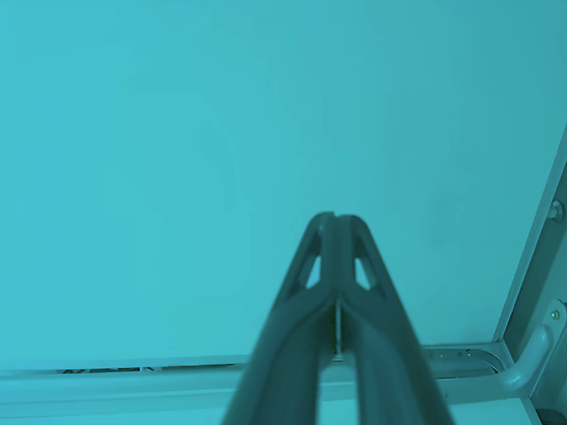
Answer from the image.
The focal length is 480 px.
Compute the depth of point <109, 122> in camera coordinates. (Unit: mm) Approx. 639 mm
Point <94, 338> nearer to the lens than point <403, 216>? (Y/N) N
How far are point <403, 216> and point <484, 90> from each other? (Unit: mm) Approx. 227 mm
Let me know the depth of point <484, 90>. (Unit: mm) Approx. 614 mm
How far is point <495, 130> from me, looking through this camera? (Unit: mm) Approx. 649 mm
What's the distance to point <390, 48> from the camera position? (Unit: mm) Approx. 585 mm
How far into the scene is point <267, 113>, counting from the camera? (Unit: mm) Approx. 636 mm
